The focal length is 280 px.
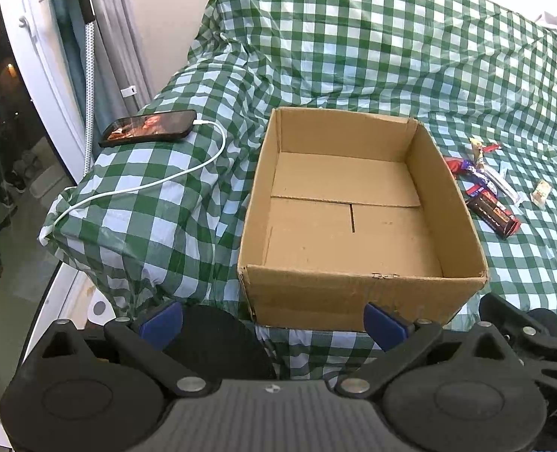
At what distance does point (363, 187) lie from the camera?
1.571ft

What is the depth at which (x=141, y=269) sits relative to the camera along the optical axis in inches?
11.08

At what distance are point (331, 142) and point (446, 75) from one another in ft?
1.548

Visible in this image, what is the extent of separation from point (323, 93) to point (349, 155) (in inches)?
11.26

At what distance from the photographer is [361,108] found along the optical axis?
694mm

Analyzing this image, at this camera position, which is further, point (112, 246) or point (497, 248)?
point (497, 248)

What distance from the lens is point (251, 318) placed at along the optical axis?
34.4cm

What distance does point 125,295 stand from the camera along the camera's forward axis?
1.086ft

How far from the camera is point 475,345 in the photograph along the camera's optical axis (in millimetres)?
68

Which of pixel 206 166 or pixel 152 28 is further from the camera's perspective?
pixel 152 28

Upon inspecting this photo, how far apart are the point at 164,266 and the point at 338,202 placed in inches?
11.46

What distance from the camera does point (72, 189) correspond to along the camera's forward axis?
319mm

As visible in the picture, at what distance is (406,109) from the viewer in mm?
674

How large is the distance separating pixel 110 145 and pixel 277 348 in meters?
0.402

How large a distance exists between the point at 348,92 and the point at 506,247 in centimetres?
56.4

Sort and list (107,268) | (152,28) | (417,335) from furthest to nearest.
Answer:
1. (152,28)
2. (107,268)
3. (417,335)

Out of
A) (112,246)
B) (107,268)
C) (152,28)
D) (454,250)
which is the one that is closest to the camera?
(112,246)

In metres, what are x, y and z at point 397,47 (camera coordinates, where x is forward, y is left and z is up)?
(0.591, -0.323, 0.486)

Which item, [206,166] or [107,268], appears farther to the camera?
[206,166]

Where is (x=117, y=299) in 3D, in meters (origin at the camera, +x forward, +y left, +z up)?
(0.345, 0.233, -0.104)

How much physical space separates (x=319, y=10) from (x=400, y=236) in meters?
0.615

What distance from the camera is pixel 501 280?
0.357 meters

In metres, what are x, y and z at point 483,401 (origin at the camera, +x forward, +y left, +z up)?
(0.041, -0.048, -0.040)
